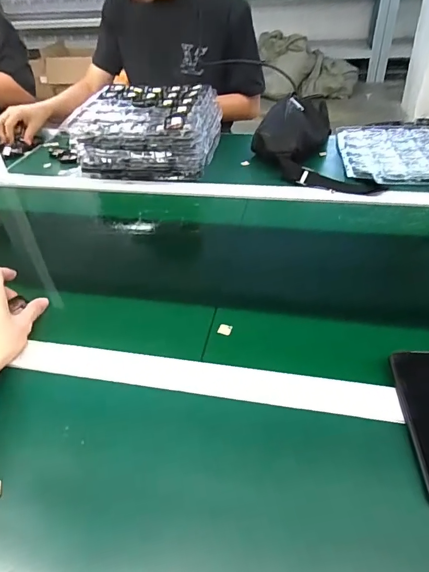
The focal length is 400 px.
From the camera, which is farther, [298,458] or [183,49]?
[183,49]

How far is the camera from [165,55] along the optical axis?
3.719 feet

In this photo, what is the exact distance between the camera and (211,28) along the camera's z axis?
108.7 centimetres

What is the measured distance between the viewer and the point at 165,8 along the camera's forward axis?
42.00 inches

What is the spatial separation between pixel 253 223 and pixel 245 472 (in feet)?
1.82

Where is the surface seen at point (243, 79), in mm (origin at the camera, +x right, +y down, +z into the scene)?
(85, -596, 1157)

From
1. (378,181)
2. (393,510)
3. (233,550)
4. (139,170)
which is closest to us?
(393,510)

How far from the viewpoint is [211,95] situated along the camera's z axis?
0.92 meters

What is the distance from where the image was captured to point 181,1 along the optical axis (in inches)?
41.58

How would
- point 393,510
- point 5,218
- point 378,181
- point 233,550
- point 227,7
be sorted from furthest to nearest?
1. point 227,7
2. point 5,218
3. point 378,181
4. point 233,550
5. point 393,510

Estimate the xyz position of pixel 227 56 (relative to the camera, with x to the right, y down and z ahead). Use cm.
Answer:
(3.7, -64.4, 112.6)

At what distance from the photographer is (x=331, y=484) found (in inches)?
16.13

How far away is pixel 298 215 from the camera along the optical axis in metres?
0.83

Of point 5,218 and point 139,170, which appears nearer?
point 139,170

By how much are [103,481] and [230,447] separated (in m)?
0.14

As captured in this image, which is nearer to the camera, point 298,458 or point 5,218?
point 298,458

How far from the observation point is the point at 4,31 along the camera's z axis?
1196mm

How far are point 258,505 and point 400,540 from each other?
0.461 ft

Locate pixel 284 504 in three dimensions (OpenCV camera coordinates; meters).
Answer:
(0.075, 0.233, 0.427)

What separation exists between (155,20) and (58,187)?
569 mm

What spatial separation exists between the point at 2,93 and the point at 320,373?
119.8cm

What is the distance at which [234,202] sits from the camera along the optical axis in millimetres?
874

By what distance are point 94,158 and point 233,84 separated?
0.54 metres
